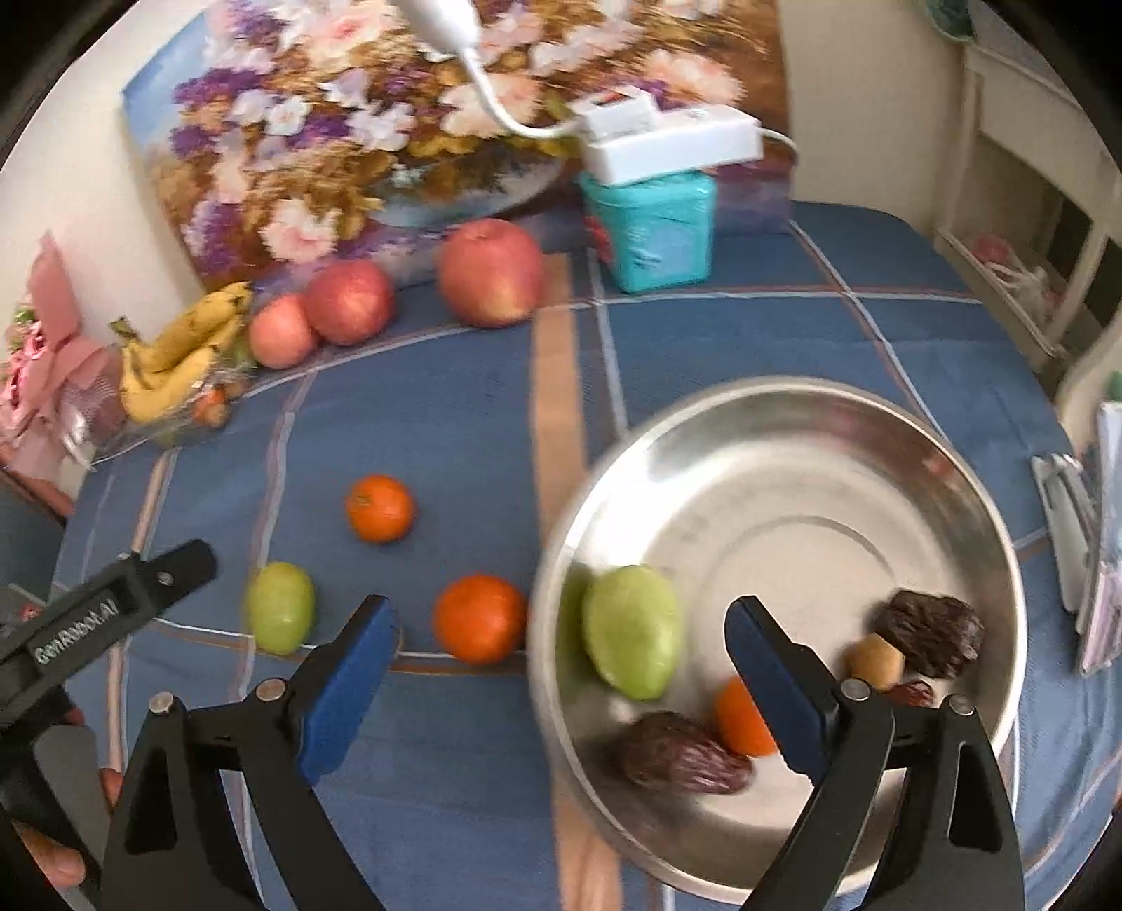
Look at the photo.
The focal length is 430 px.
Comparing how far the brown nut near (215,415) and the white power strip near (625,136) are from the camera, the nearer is the white power strip.
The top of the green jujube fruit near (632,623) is 3cm above the work surface.
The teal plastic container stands 8cm high.
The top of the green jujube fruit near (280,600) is 3cm above the work surface.
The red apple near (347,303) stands 5cm high.
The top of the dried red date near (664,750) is 3cm above the work surface.
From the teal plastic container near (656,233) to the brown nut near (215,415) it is 40cm.
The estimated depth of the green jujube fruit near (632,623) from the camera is 15cm.
